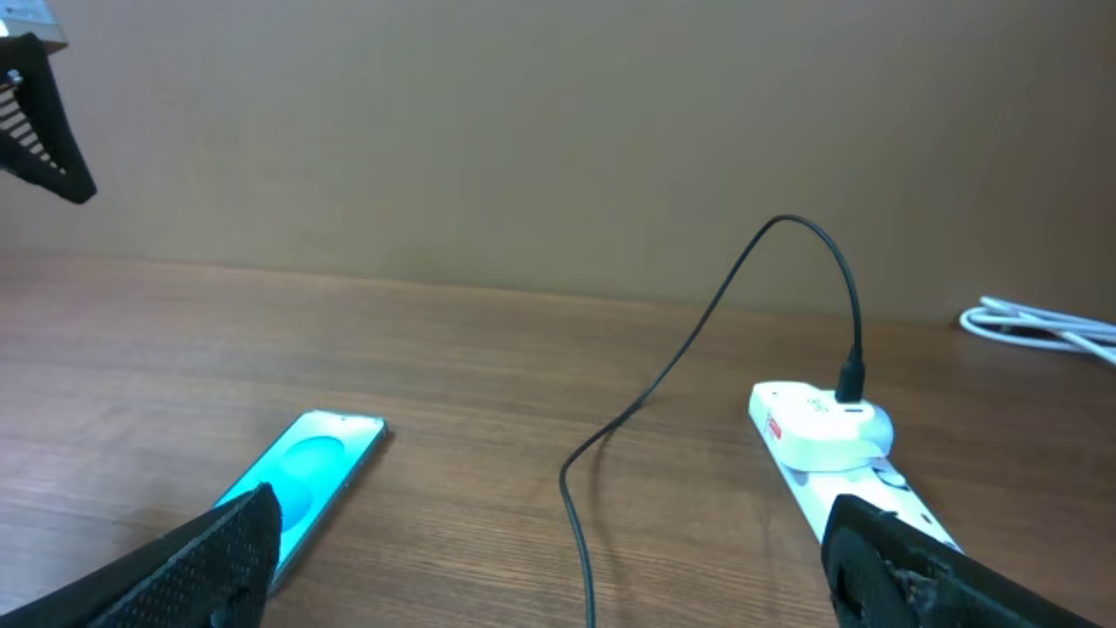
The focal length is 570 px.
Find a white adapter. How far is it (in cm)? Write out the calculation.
Location: (827, 436)
Endpoints: (798, 500), (890, 450)
Size in the image = √((890 − 798)² + (500 − 450)²) = 105 px
Physical size ≈ 6.2 cm
Depth = focal length × physical size ÷ size in the image = 570 × 6.2 ÷ 105 = 33.7 cm
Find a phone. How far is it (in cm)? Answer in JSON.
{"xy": [311, 461], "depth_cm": 37.0}
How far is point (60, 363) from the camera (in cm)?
49.4
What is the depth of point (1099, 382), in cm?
49.2
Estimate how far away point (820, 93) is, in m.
0.52
